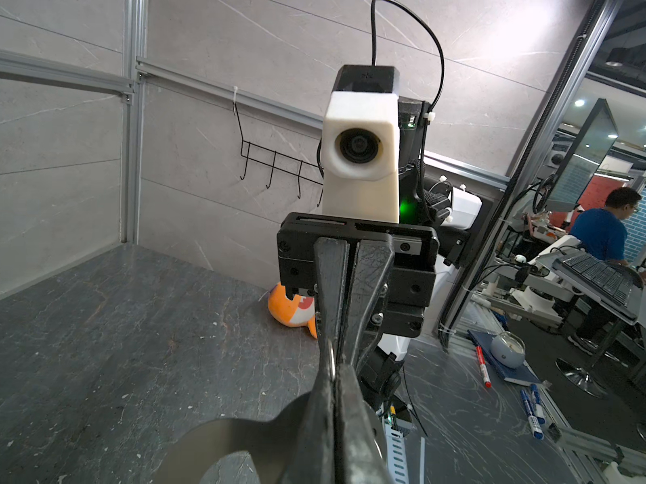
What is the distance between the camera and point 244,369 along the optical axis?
1.907 ft

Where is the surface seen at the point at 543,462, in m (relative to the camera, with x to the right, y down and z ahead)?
(0.462, 0.430, 0.565)

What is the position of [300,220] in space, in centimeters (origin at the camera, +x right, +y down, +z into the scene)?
(-1.4, -1.4, 17.9)

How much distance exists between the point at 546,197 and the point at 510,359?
0.490m

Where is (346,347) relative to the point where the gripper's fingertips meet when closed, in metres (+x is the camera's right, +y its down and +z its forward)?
(0.006, -0.004, 0.023)

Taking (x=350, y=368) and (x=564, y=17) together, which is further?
(x=564, y=17)

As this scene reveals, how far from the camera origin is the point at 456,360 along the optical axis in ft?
2.537

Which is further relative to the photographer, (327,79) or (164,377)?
(327,79)

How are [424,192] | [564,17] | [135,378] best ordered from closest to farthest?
[424,192], [135,378], [564,17]

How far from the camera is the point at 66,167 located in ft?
2.138

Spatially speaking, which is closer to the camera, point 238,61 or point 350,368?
point 350,368

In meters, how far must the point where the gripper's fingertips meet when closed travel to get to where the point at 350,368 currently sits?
0.008

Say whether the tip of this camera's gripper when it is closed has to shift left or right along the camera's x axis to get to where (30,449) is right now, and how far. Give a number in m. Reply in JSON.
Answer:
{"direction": "left", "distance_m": 0.393}

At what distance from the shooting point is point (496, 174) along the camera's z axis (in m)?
0.652

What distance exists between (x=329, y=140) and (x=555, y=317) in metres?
1.433

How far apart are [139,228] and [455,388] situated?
3.357 ft

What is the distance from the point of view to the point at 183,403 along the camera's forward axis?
1.620 ft

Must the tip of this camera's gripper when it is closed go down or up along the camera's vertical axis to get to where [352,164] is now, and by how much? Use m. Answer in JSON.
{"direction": "up", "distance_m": 0.081}

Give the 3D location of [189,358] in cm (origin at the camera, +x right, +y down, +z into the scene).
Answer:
(-26.7, 21.8, 57.1)

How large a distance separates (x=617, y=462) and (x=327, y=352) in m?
0.913

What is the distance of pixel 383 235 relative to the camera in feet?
0.522

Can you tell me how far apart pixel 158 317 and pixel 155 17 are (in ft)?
2.279

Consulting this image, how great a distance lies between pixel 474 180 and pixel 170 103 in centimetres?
83.8

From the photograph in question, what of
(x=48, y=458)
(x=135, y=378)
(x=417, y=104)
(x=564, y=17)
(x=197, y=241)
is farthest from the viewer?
(x=197, y=241)

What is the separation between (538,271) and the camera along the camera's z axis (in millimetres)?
720

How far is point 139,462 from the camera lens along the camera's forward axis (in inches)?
16.19

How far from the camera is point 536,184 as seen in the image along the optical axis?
2.075ft
